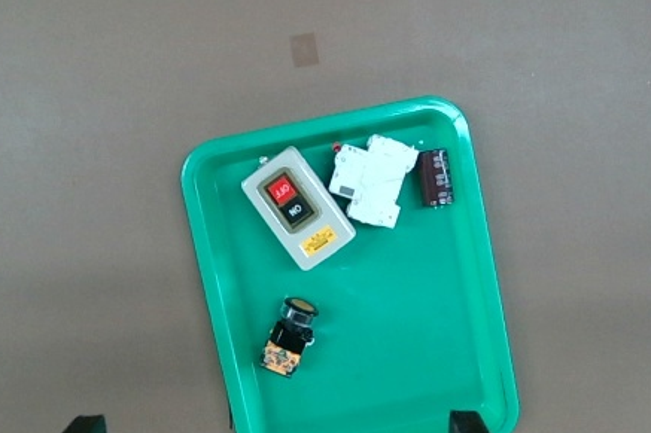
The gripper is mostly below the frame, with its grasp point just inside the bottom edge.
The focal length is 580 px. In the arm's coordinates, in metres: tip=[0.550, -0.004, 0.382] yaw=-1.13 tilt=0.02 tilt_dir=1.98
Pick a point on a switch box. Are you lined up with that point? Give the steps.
Switch box: pixel (297, 215)
Where the gripper would land: (312, 243)
Error right in the picture ≈ -0.012 m
Error up in the picture ≈ 0.026 m
Picture right, in the arm's axes = (cos(yaw), sin(yaw)) = (cos(-1.13), sin(-1.13)) = (0.427, -0.904)
Picture up, in the arm's axes = (-sin(yaw), cos(yaw)) = (0.904, 0.427)
Move = error right × picture right + error up × picture up = -0.012 × (0.427, -0.904) + 0.026 × (0.904, 0.427) = (0.018, 0.022) m
Goal = tip + move = (0.550, -0.004) + (0.018, 0.022) = (0.568, 0.018) m
Distance to move = √(0.018² + 0.022²) = 0.028 m
Lined up (within 0.02 m)? 0.028 ≥ 0.02, so no
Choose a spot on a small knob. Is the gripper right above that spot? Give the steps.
Small knob: pixel (291, 338)
Where the gripper would land: (312, 243)
Error right in the picture ≈ -0.022 m
Error up in the picture ≈ -0.090 m
Picture right, in the arm's axes = (cos(yaw), sin(yaw)) = (cos(-1.13), sin(-1.13)) = (0.427, -0.904)
Picture up, in the arm's axes = (-sin(yaw), cos(yaw)) = (0.904, 0.427)
Move = error right × picture right + error up × picture up = -0.022 × (0.427, -0.904) + (-0.090) × (0.904, 0.427) = (-0.091, -0.019) m
Goal = tip + move = (0.550, -0.004) + (-0.091, -0.019) = (0.459, -0.023) m
Distance to move = √((-0.091)² + (-0.019)²) = 0.093 m
Lined up (within 0.02 m)? 0.093 ≥ 0.02, so no
